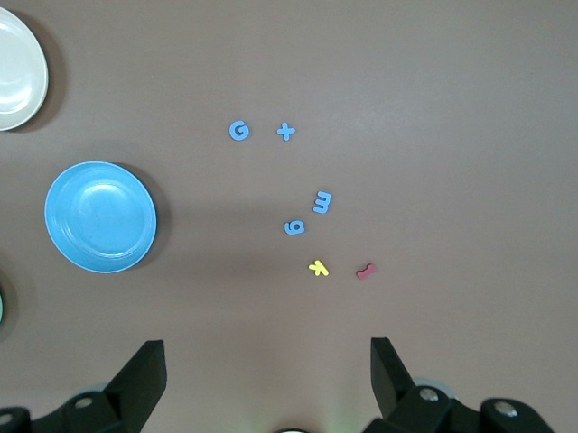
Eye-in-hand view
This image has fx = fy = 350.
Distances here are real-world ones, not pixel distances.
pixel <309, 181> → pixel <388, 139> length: 15.2 centimetres
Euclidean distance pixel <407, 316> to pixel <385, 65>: 44.3 centimetres
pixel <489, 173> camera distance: 59.4 centimetres
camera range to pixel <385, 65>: 56.9 centimetres
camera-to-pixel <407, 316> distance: 64.4 centimetres
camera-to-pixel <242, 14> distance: 56.2 centimetres
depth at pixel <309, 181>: 60.6 centimetres
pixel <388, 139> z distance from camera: 58.9 centimetres
